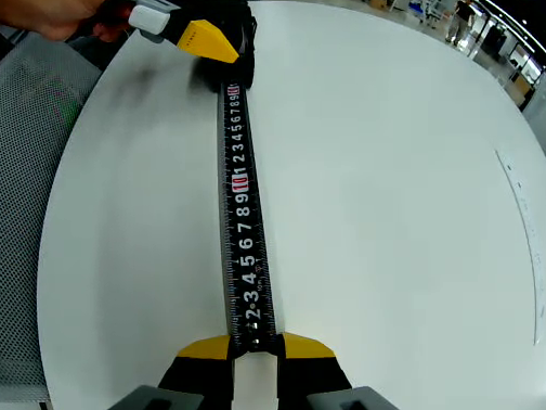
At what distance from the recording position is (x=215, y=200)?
0.160 metres

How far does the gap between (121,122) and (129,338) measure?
0.206 metres

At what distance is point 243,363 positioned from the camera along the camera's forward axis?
12.0 cm

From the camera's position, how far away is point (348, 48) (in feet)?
0.815

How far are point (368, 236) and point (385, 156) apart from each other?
7.7 cm

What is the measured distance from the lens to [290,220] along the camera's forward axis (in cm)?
15.8

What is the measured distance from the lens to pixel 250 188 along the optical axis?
0.137 meters

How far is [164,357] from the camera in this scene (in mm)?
117

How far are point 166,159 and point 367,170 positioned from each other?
6.52 inches

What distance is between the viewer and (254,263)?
11.8 cm

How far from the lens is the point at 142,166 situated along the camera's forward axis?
17.0cm

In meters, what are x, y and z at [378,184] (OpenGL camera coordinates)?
(0.085, 0.017, -0.171)

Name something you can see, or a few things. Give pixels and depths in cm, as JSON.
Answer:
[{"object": "case", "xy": [232, 37], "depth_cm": 16.3}, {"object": "blade", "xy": [241, 226], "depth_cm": 12.7}]

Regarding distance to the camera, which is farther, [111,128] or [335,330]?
[111,128]

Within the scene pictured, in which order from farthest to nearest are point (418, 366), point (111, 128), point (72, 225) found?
point (111, 128) → point (72, 225) → point (418, 366)

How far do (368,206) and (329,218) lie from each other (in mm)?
34

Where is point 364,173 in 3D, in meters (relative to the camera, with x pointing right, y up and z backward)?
(0.074, 0.026, -0.174)
